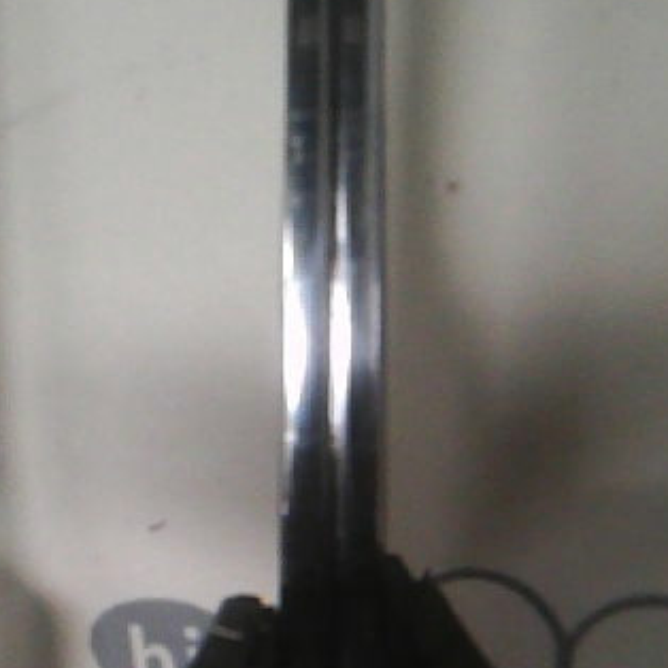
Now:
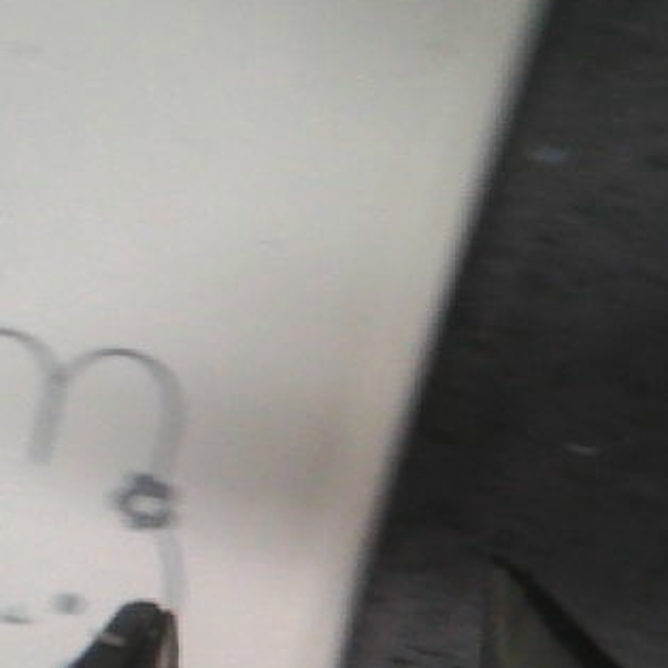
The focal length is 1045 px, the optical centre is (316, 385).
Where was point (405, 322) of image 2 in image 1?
out of view
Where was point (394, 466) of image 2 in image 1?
out of view
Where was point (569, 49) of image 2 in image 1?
out of view
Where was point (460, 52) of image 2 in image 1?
out of view
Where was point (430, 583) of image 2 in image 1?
out of view
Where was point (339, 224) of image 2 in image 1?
out of view
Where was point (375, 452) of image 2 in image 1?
out of view
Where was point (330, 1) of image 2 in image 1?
out of view
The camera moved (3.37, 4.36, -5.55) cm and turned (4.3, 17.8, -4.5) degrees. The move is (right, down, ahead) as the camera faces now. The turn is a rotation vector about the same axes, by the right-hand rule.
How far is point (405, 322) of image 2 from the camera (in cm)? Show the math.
Match in image 1: out of view, so can't triangulate
Depth by eye ≈ 18.2 cm
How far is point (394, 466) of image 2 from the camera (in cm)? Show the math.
Match in image 1: out of view, so can't triangulate
Depth by eye ≈ 19.3 cm
